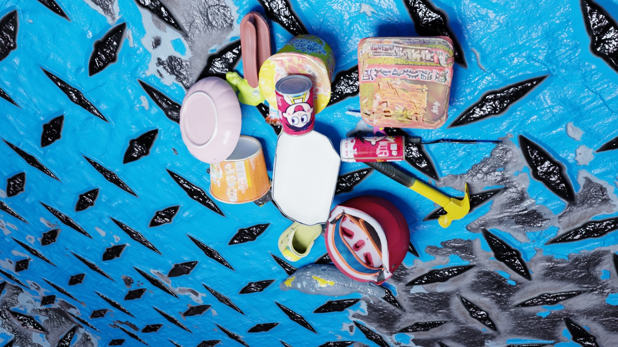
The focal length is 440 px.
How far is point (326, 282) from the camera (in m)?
1.27
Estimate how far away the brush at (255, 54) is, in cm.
86.3
